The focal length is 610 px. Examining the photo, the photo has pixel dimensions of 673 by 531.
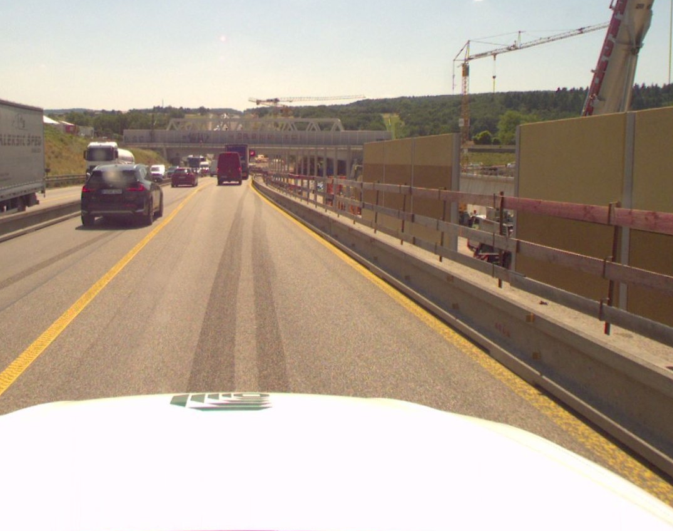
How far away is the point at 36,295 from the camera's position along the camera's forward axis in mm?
6938

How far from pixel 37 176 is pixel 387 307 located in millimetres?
14052

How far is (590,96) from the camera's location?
25.1m

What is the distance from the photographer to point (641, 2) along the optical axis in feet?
73.0

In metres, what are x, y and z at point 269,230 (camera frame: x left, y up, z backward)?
(1.72, 0.83, -14.77)

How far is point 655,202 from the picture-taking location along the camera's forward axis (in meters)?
13.8

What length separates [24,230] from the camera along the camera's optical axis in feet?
42.5

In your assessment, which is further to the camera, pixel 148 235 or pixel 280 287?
pixel 148 235

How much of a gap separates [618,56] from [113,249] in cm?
2018

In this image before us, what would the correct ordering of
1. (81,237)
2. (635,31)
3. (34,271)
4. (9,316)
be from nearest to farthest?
(9,316), (34,271), (81,237), (635,31)

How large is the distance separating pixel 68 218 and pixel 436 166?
15.2 m

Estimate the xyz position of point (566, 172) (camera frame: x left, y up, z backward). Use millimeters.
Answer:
(-5609, 2434, -16874)

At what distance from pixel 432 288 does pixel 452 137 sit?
1829cm

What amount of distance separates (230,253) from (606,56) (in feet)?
62.7

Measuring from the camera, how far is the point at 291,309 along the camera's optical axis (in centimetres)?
663

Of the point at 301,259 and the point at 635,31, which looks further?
the point at 635,31

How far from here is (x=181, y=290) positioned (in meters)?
7.49

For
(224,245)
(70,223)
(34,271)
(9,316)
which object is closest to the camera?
(9,316)

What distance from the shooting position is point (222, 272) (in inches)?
346

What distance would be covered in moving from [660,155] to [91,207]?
12.2m

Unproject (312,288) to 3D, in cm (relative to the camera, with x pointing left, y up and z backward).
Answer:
(38, -28, -780)

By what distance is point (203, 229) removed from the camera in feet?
47.7

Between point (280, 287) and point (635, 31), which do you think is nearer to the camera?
point (280, 287)
